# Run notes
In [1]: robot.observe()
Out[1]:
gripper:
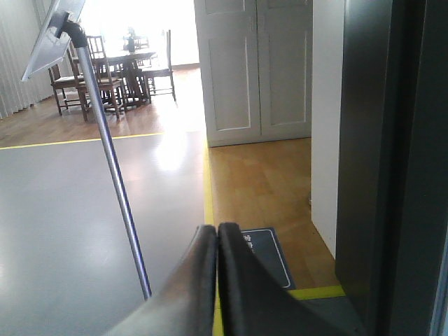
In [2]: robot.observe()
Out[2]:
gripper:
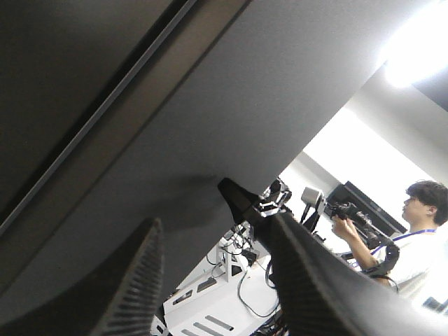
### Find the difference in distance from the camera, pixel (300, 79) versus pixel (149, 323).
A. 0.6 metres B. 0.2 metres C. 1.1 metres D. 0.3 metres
A

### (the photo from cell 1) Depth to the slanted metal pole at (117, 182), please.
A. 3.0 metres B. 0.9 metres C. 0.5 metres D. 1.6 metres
B

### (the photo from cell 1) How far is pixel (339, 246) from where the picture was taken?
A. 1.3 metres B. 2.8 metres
A

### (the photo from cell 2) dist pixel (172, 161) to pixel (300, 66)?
0.3 metres.

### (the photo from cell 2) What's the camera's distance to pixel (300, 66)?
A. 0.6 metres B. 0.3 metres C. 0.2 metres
A

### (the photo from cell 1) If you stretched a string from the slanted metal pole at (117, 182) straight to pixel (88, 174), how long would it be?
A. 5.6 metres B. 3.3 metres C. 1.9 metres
C

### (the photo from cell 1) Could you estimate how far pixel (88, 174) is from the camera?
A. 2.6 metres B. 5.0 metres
A

